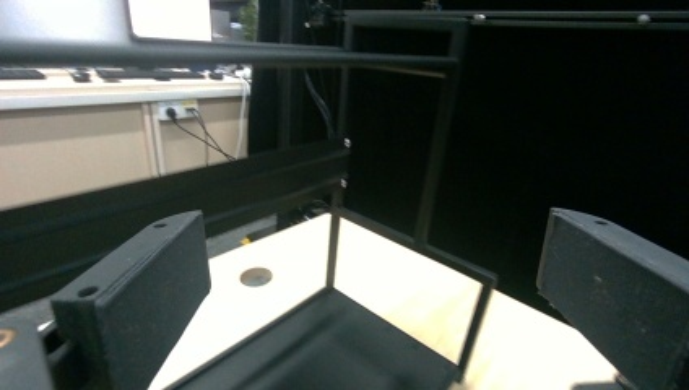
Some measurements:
### camera to the spot at (280, 252) distance pls
About 527 mm

### What distance separates the spot at (564, 342) from the spot at (280, 252)?
About 375 mm

### Next: the spot at (174, 252) or the spot at (223, 356), which is closer to the camera?
The spot at (174, 252)

### For this image, is the spot at (584, 358) less than 180 mm away from the camera? Reply YES or NO.
NO

